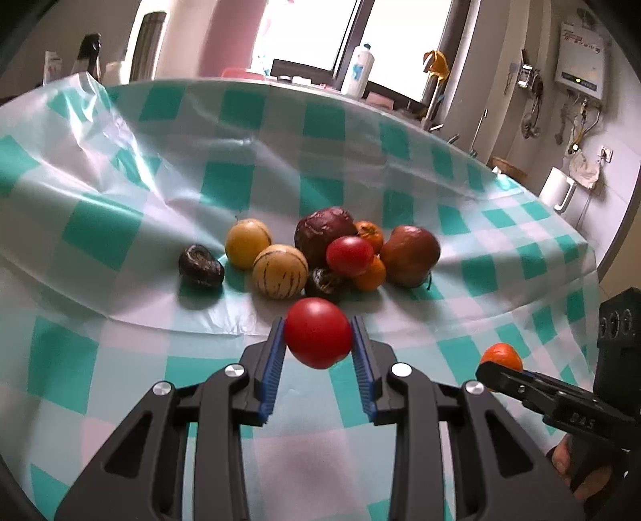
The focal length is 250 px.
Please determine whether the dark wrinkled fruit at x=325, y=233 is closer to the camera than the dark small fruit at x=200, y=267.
no
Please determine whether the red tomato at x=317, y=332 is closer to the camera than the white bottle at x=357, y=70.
yes
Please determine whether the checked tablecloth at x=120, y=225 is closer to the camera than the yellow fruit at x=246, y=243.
yes
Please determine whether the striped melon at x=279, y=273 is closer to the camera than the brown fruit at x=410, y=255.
yes
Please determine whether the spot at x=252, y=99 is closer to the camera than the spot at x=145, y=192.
no
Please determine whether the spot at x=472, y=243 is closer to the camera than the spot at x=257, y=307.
no
